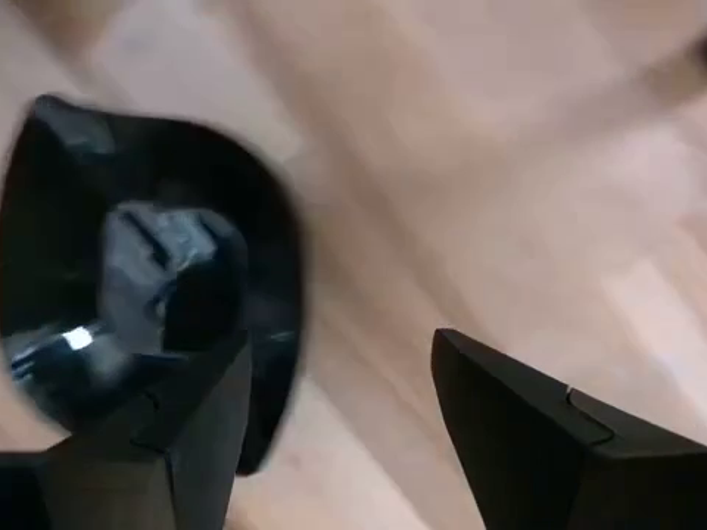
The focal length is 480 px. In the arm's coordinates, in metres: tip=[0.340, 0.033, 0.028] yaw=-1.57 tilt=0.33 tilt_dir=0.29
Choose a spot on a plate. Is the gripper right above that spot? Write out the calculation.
Plate: pixel (142, 287)
Going straight down, the gripper lands at: (350, 319)
Offset right in the picture ≈ -0.060 m
Offset up in the picture ≈ 0.010 m
Picture right, in the arm's axes = (cos(yaw), sin(yaw)) = (cos(-1.57), sin(-1.57)) = (0.001, -1.000)
Picture up, in the arm's axes = (-sin(yaw), cos(yaw)) = (1.000, 0.001)
Move = offset right × picture right + offset up × picture up = -0.060 × (0.001, -1.000) + 0.010 × (1.000, 0.001) = (0.010, 0.060) m
New position = tip + move = (0.340, 0.033) + (0.010, 0.060) = (0.350, 0.093) m
Length of the move = √(0.010² + 0.060²) = 0.061 m
Lined up (within 0.02 m)? 0.061 ≥ 0.02, so no
